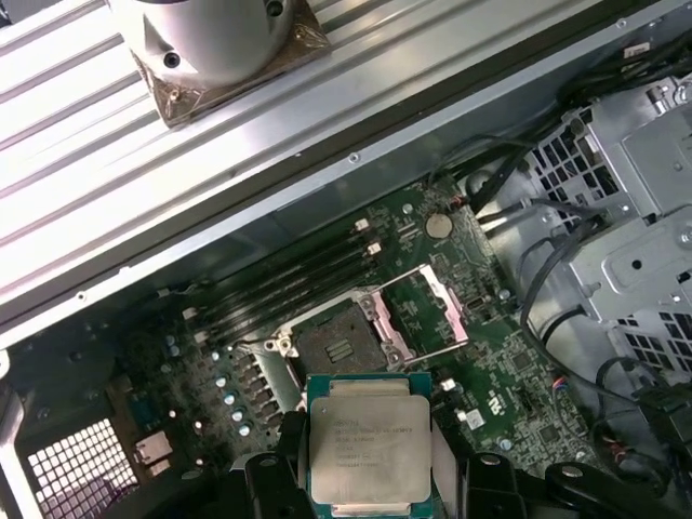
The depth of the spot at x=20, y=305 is 19.1 centimeters.
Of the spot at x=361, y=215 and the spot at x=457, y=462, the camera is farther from the spot at x=361, y=215.
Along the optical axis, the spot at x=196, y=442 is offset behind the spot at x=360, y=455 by 18.1 centimeters.
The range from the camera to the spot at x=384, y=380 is 16.1 centimeters.
